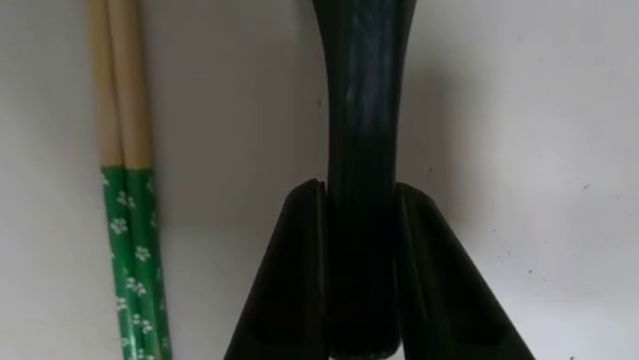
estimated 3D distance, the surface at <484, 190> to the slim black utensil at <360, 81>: 5.9 centimetres
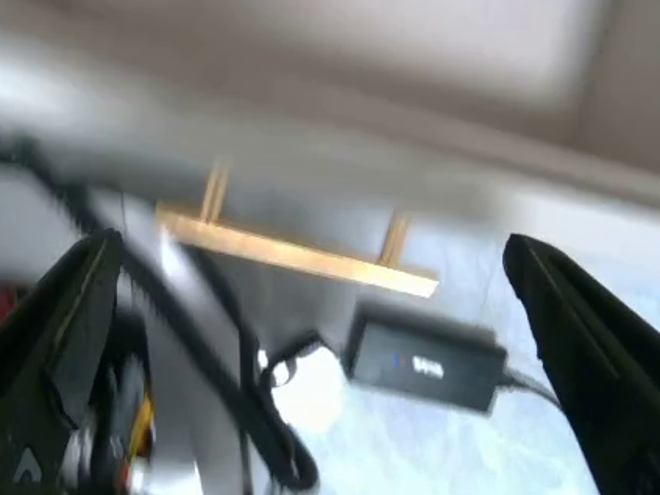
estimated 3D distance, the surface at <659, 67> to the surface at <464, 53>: 10.4 centimetres
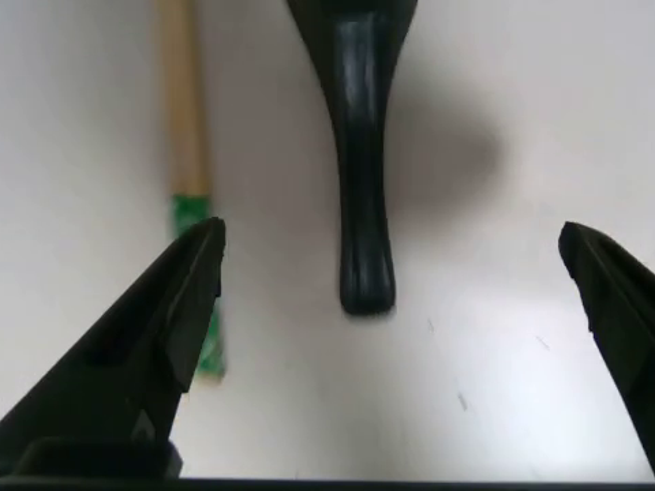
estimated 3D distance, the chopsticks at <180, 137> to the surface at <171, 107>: 1.2 centimetres
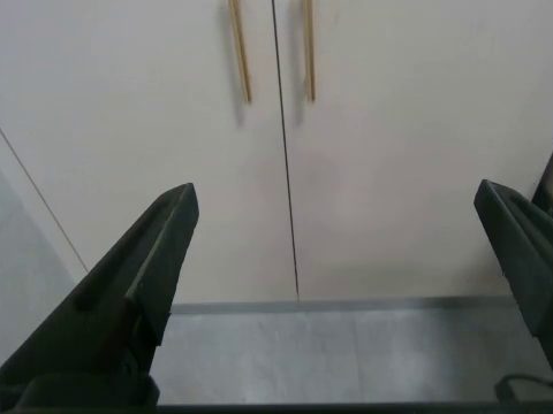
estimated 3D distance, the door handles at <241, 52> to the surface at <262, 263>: 39.9 centimetres
